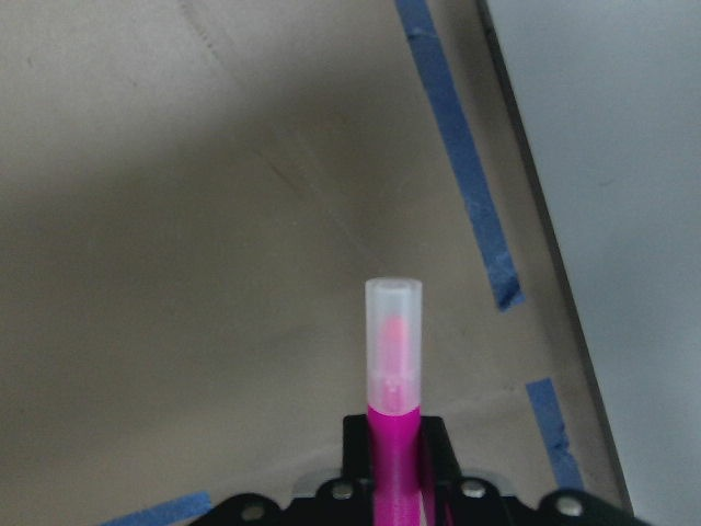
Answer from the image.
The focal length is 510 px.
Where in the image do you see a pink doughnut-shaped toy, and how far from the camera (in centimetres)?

I don't see a pink doughnut-shaped toy.

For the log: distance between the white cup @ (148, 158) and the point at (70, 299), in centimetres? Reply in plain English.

The camera can't see the white cup from here.

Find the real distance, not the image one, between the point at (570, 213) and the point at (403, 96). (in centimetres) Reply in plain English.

The distance separating the point at (570, 213) and the point at (403, 96) is roughly 7.0 cm.

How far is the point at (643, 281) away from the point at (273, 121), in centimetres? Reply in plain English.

A string stretched from the point at (643, 281) to the point at (273, 121) would measure 14.2 cm.

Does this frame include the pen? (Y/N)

Y

